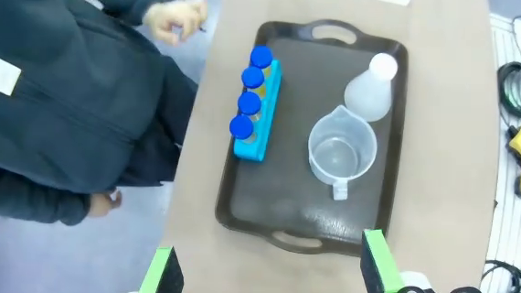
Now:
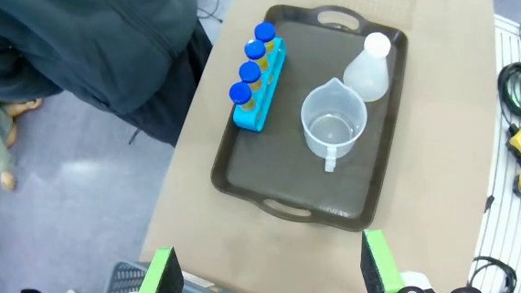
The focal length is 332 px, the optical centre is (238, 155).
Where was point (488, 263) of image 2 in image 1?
[494, 266]
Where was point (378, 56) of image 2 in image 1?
[384, 78]
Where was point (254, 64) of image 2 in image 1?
[253, 94]
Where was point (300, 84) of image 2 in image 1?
[298, 107]
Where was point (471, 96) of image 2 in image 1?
[473, 105]
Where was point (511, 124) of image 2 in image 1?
[510, 126]
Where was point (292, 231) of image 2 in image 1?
[303, 261]
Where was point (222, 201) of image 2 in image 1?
[229, 239]
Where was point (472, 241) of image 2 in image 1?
[481, 252]
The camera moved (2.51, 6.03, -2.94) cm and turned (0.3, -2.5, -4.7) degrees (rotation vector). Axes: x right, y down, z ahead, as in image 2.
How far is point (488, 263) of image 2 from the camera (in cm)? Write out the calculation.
Match in image 1: (494, 266)
Lens distortion: too large to triangulate
Depth by eye ~ 56.0 cm
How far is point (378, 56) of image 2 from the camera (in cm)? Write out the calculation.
Match in image 1: (384, 78)
Lens distortion: too large to triangulate
Depth by eye ~ 44.7 cm
